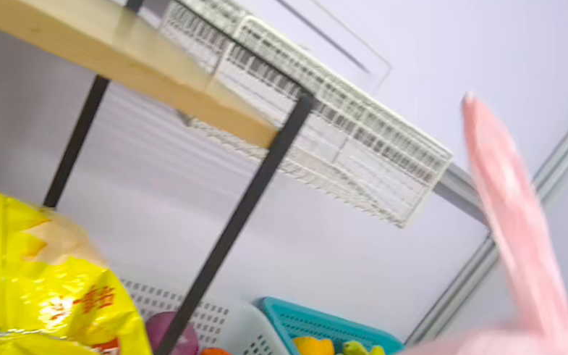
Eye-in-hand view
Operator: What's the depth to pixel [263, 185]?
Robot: 27.0 cm.
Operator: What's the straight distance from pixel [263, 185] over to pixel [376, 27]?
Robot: 38.9 cm or so.
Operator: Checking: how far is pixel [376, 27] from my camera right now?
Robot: Pixel [376, 27] sits about 60.7 cm away.
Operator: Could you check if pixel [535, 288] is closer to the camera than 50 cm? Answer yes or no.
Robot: yes
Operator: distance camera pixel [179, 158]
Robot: Depth: 56.3 cm.
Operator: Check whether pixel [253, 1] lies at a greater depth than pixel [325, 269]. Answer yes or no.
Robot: no
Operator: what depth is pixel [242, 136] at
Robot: Depth: 25.1 cm.
